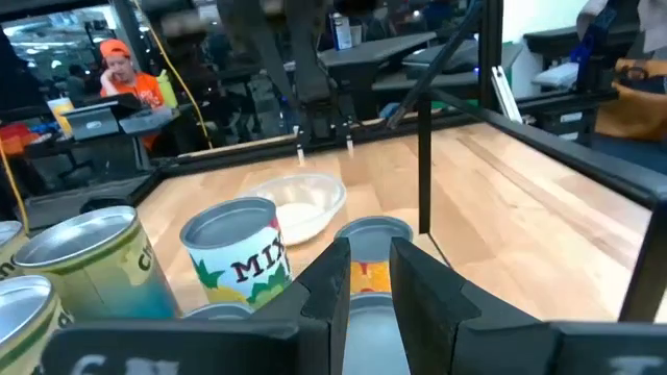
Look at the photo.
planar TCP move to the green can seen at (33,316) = Left: 145 mm, down: 48 mm.
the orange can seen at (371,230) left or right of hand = Right.
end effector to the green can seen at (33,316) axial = 24 mm.
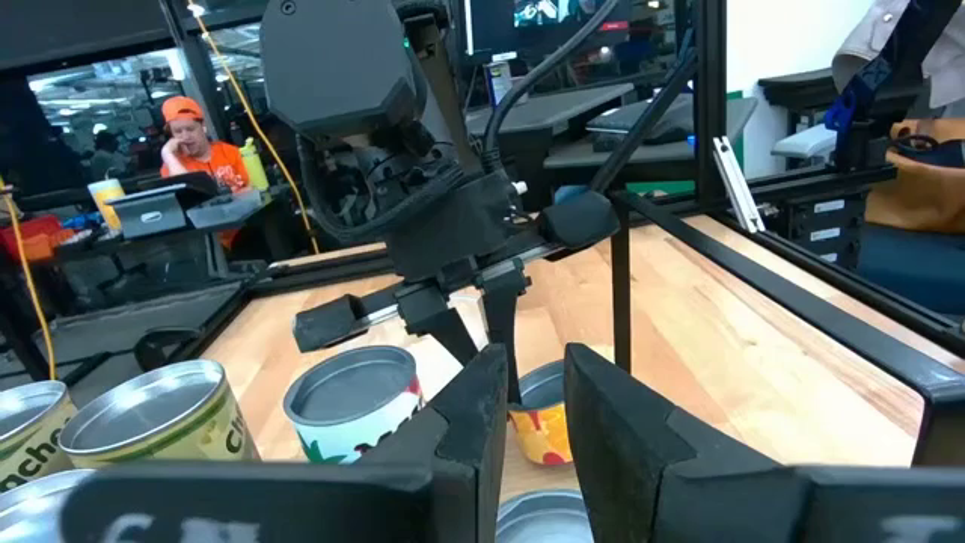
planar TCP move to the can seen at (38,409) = Left: 244 mm, down: 96 mm.
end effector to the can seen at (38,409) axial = 116 mm.
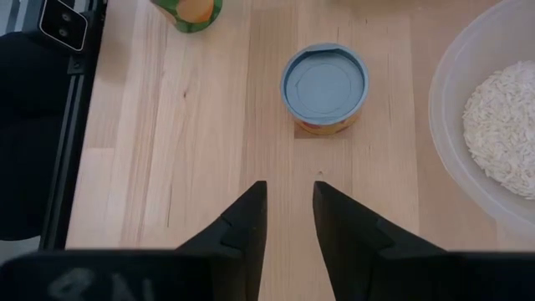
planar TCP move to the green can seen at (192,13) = Left: 80 mm, up: 86 mm.
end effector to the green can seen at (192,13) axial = 189 mm.
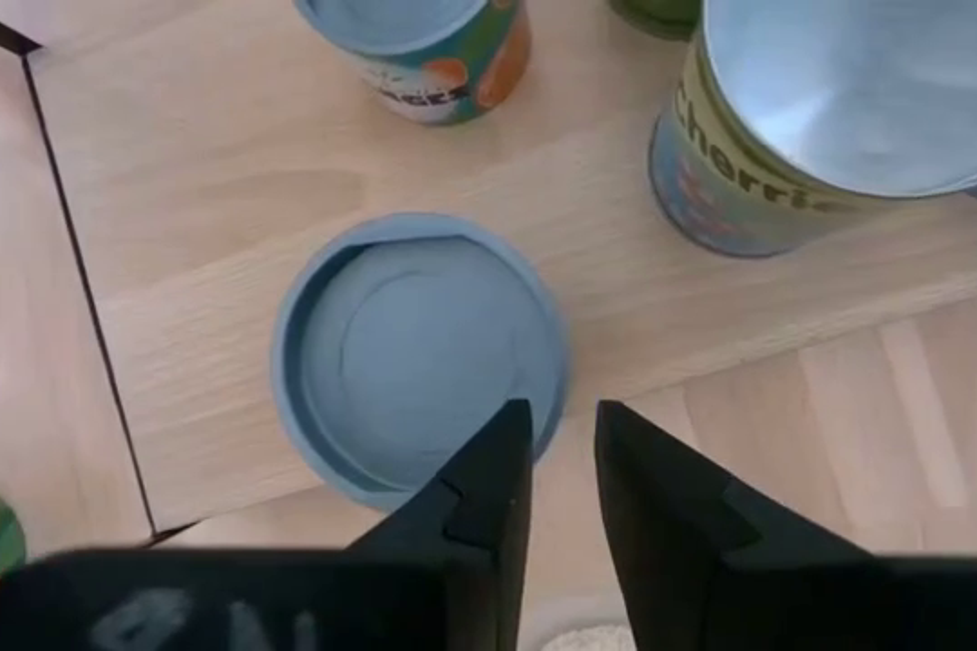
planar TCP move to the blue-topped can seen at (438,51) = Left: 29 mm, up: 69 mm.
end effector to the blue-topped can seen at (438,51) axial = 81 mm.
